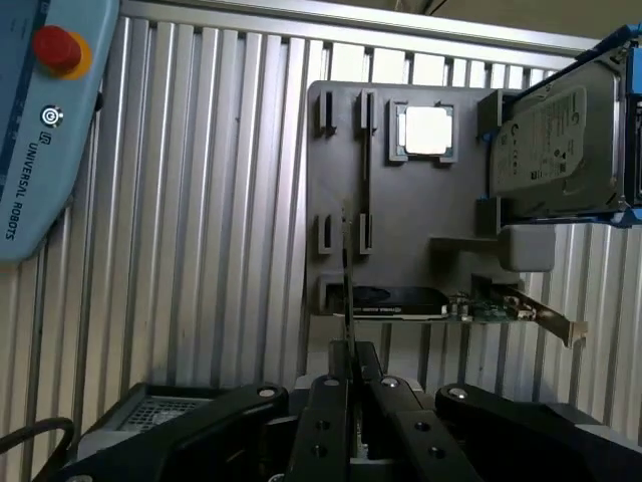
Input: What is the depth value of the grey parts holder at pixel (x=330, y=271)? Roughly is fine.
Output: roughly 363 mm
Input: Where along the depth axis is the silver processor chip at pixel (x=427, y=130), counting from the camera? Roughly is fine.
Output: roughly 358 mm
Input: Estimate the camera's range to the blue teach pendant at pixel (x=40, y=150). Roughly is fine.
Output: roughly 314 mm
Input: Determine whether pixel (x=215, y=38) is located at a distance greater than 820 mm from the camera. (Y/N)
Output: N
